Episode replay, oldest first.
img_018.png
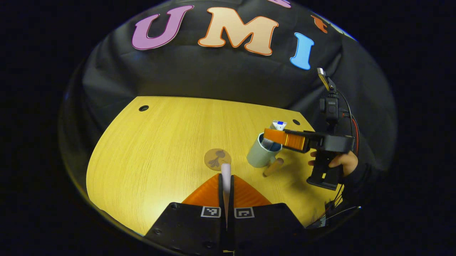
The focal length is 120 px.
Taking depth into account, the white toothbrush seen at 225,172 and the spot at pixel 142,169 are 290 millimeters apart.
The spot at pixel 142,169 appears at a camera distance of 253 millimeters.
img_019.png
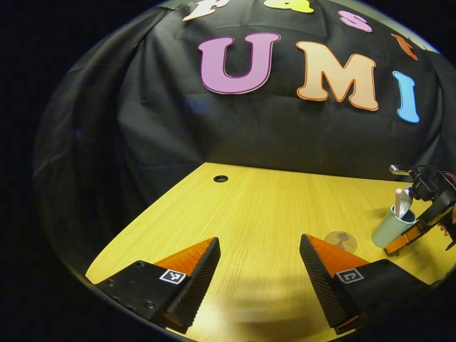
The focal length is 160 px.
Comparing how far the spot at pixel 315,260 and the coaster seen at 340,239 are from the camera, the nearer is the spot at pixel 315,260.
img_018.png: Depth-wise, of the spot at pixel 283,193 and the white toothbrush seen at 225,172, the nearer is the white toothbrush seen at 225,172.
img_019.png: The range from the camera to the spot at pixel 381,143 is 395 millimeters.
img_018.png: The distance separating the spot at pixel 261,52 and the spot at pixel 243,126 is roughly 420 millimeters.
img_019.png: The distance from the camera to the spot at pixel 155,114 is 551 millimeters.
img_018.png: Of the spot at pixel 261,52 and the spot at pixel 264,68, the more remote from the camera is the spot at pixel 264,68.
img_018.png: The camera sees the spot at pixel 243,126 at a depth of 495 millimeters.
